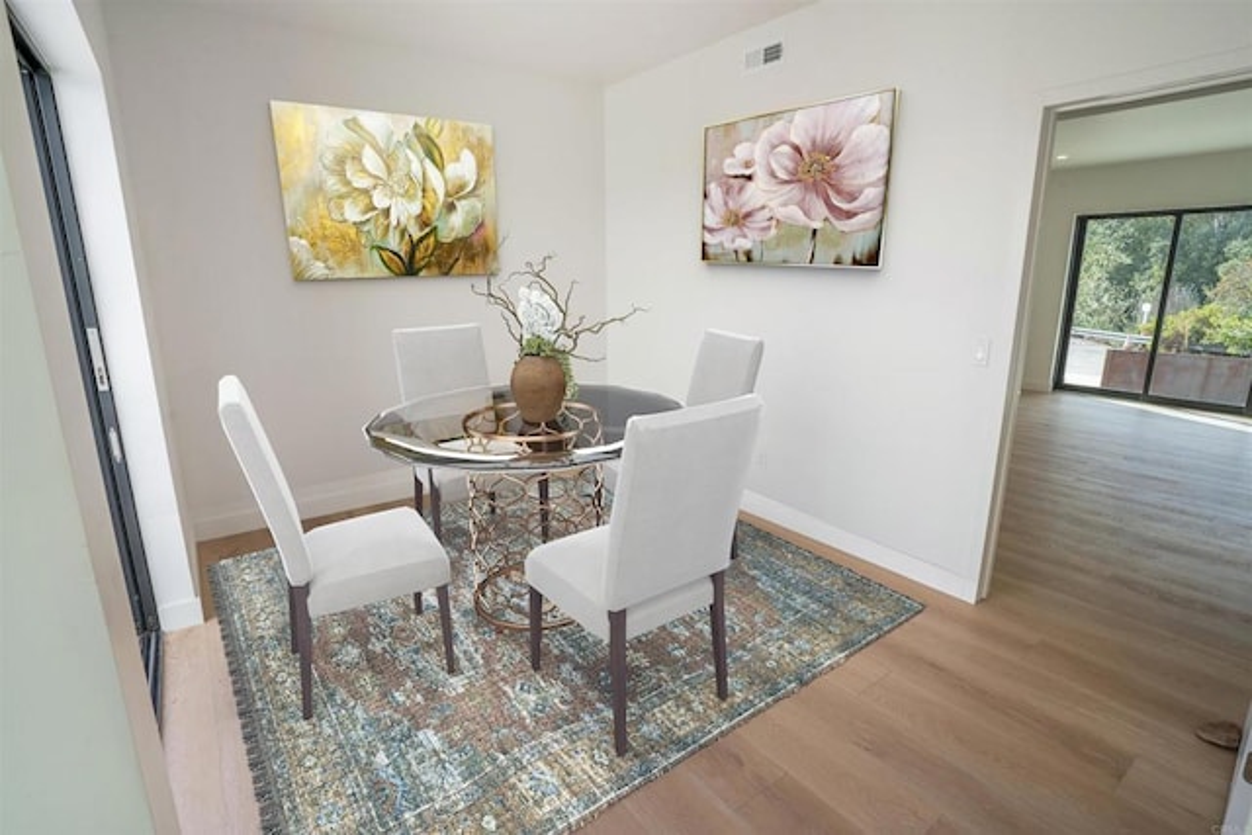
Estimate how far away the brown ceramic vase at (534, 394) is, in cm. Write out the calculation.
Edge pixels: (538, 355), (538, 424)
Real size ≈ 26.5 cm
Size in the image = 424 − 355 = 69 px
Focal length ≈ 610 px
Distance from the camera = focal length × real size / size in the image = 610 × 26.5 / 69 = 234.3 cm
